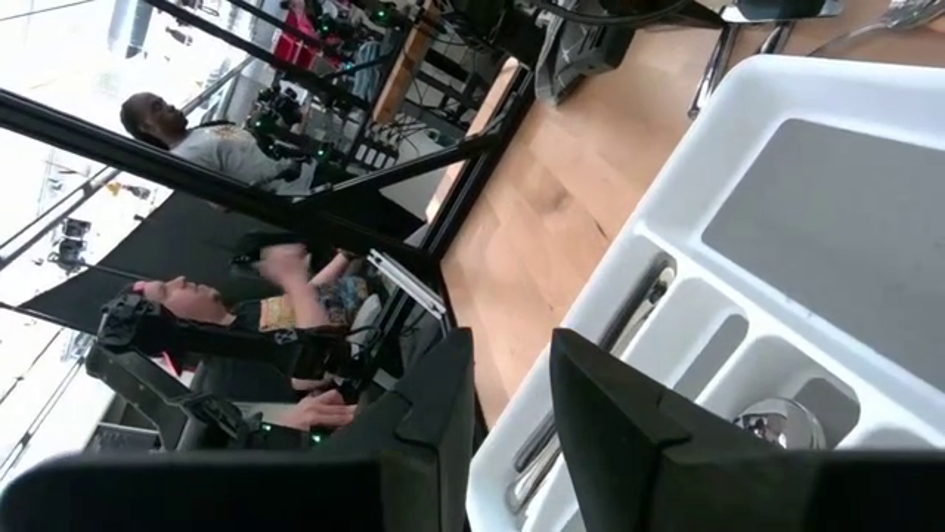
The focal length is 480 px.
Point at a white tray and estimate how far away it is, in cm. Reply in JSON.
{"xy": [792, 212], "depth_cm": 28.5}
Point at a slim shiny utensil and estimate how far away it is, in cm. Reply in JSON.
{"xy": [904, 22], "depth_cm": 26.2}
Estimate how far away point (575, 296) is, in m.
0.443
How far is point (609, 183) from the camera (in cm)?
45.5
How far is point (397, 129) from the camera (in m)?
2.144
